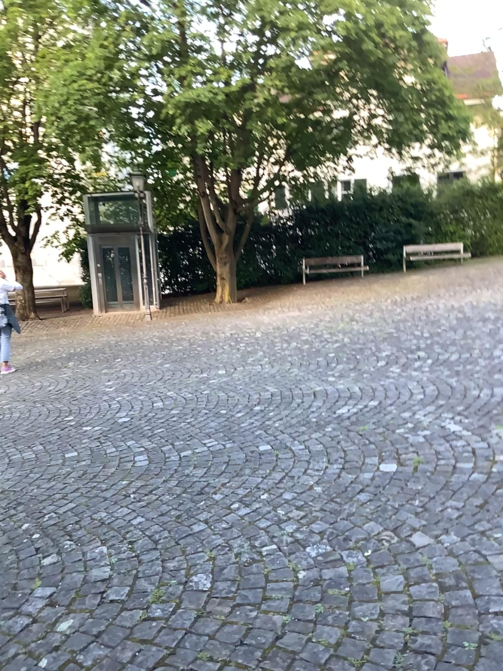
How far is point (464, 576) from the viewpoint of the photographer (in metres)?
2.13

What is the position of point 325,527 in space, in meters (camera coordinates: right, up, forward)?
(0.35, -0.93, 2.60)

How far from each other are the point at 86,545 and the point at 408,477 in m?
1.69

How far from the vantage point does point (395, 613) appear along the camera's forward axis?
1.98 metres

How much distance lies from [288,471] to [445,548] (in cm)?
112

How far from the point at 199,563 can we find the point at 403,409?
218 centimetres

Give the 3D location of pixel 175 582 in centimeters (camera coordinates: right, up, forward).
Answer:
(-31, -106, 232)

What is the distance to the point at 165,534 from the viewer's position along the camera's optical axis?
2707 millimetres

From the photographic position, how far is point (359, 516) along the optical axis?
2.65 m

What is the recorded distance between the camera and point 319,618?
2.00 m

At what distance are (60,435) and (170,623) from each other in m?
2.68

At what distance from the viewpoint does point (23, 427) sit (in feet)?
15.6

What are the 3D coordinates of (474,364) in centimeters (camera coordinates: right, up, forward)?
(199, -32, 494)

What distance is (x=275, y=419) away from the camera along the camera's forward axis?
4.20 metres

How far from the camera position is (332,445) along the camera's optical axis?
357cm

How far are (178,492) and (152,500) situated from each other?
0.50ft

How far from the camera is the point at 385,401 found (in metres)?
4.32
